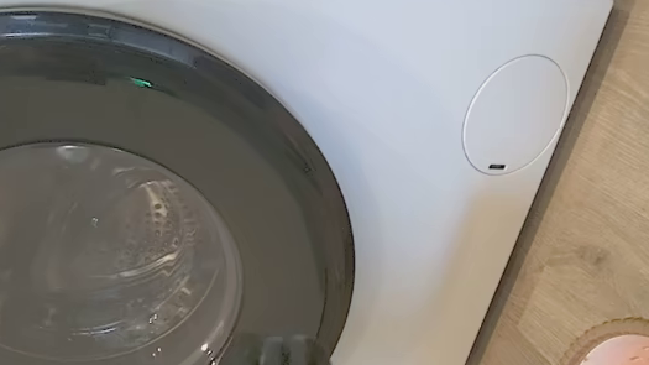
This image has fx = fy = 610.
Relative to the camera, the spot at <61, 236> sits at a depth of 511 millimetres.
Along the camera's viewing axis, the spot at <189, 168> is 490 millimetres out.
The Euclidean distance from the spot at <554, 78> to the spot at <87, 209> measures 439 millimetres.
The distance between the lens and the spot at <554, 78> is 591 millimetres.
